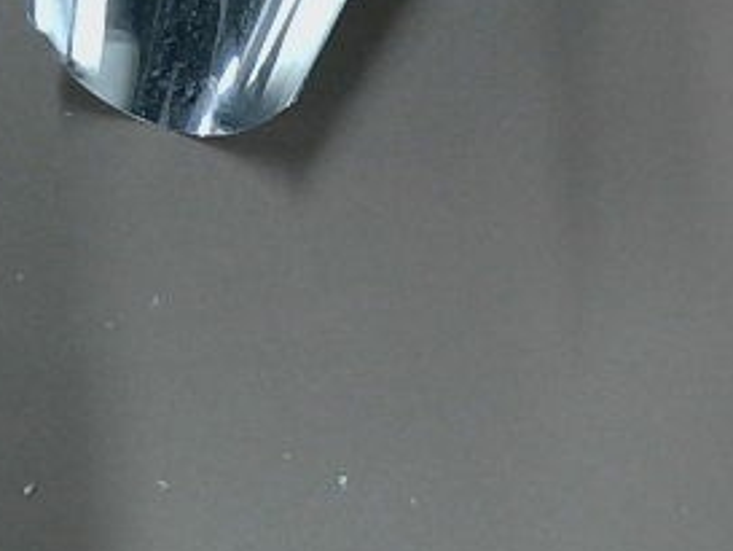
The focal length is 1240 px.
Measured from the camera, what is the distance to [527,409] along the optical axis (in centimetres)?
32.9

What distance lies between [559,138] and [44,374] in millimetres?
150

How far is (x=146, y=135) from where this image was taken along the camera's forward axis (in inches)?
12.92

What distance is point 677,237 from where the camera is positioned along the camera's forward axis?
1.086 ft

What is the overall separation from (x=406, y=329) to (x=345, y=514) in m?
0.052

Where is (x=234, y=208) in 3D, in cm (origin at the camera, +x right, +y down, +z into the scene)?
(-3.5, -1.8, 32.8)

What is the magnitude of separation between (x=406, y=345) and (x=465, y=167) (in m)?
0.049

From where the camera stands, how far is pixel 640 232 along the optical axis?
0.331 m

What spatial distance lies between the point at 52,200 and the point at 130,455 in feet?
0.231

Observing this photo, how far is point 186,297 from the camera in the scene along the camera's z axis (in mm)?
328

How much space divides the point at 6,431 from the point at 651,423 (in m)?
0.171

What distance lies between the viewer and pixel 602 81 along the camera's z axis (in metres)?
0.331

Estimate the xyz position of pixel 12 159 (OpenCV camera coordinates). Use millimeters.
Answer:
(-93, -30, 327)

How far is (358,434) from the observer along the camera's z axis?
1.076 ft

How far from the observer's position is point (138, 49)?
31.4 cm

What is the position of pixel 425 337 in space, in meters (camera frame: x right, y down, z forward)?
(0.016, 0.016, 0.329)

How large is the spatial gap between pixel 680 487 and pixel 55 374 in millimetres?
169

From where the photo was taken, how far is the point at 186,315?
12.89 inches
